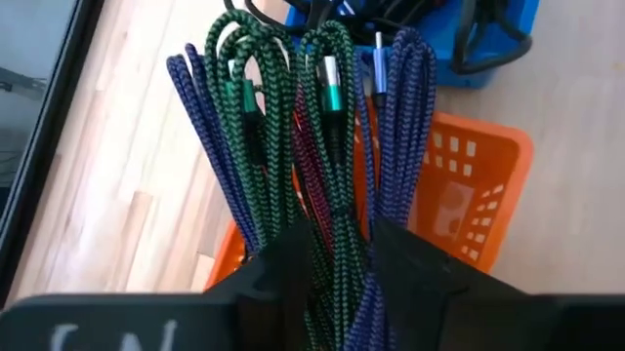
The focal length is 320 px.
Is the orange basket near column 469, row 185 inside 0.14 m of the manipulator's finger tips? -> yes
